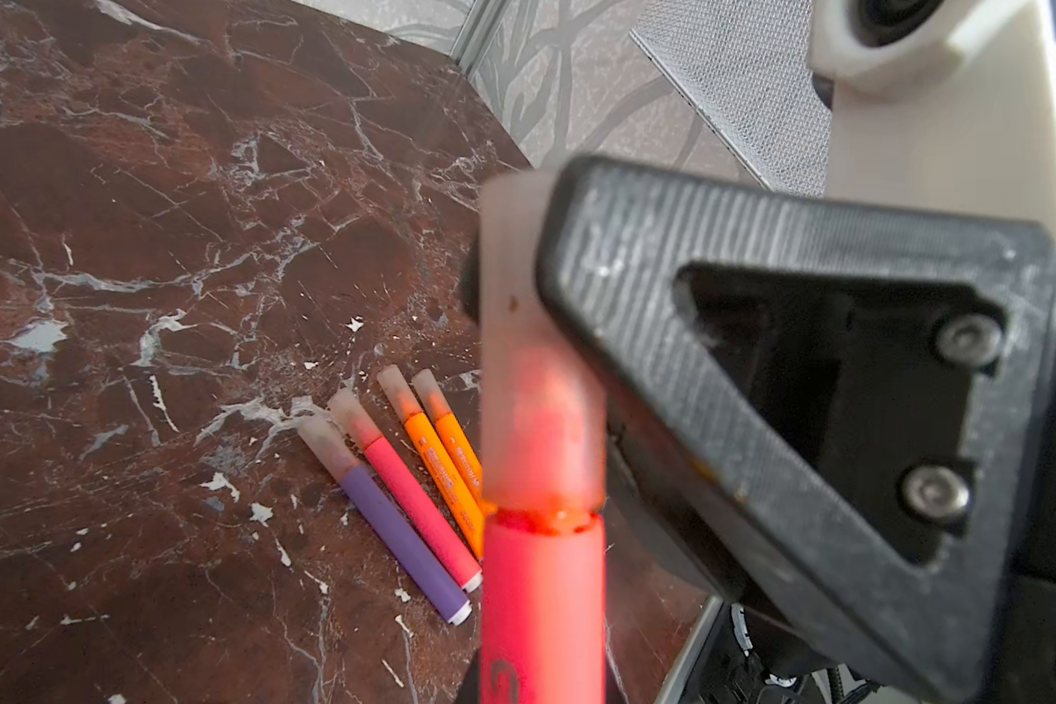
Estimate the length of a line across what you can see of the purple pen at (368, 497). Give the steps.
Actual size ~ 13.6 cm
Edges: (306, 417), (464, 620)
Size in the image = sqrt((464 - 306)**2 + (620 - 417)**2) = 257 px
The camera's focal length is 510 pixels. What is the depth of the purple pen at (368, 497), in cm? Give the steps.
Distance from the camera = focal length * actual size / size in the image = 510 * 13.6 / 257 = 27.0 cm
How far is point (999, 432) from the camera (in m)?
0.070
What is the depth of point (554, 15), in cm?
71.1
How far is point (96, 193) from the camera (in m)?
0.289
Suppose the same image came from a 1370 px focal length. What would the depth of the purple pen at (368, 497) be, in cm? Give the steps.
Distance from the camera = focal length * actual size / size in the image = 1370 * 13.6 / 257 = 72.5 cm
